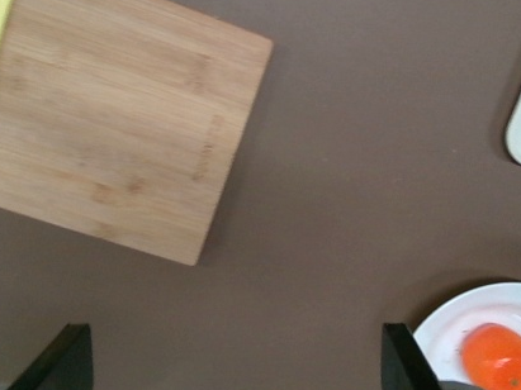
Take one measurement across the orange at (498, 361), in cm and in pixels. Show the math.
Physical size ≈ 6.6 cm
Endpoints: (481, 387), (517, 335)
Apparent size = √((517 - 481)² + (387 - 335)²) = 63 px
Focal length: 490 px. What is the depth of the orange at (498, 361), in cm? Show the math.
Depth = focal length · physical size / apparent size = 490 · 6.6 / 63 = 51.3 cm
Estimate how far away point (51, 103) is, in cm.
45.5
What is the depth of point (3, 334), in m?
0.504
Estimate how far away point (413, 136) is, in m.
0.497
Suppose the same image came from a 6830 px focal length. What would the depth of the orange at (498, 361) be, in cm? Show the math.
Depth = focal length · physical size / apparent size = 6830 · 6.6 / 63 = 715.5 cm
